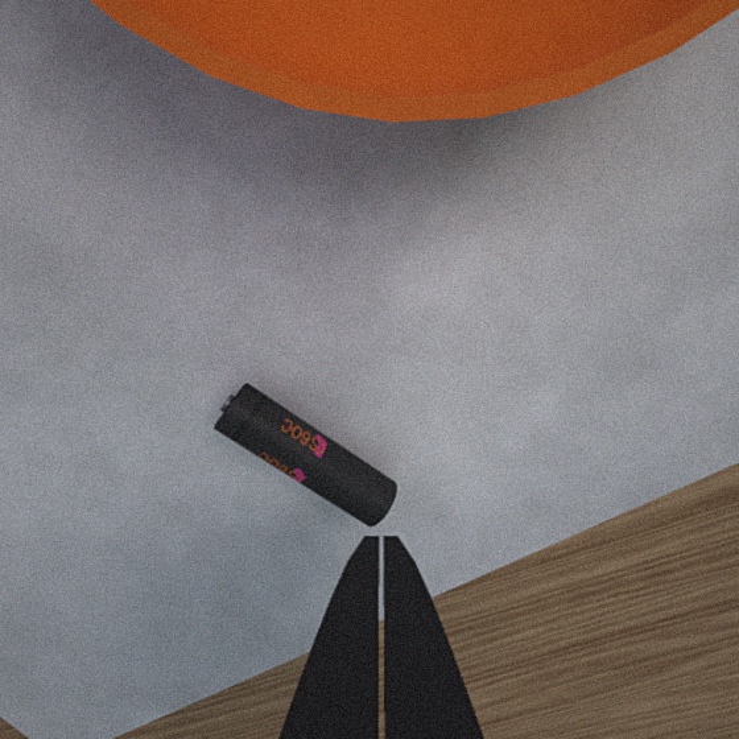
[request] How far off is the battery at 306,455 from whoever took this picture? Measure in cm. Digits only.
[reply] 11.5
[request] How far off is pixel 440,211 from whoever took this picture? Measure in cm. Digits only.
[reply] 10.7
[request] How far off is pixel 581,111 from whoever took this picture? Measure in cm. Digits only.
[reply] 9.9
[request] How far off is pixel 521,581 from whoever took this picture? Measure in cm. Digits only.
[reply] 14.8
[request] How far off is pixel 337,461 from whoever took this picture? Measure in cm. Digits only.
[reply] 11.8
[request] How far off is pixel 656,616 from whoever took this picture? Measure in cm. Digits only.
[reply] 15.4
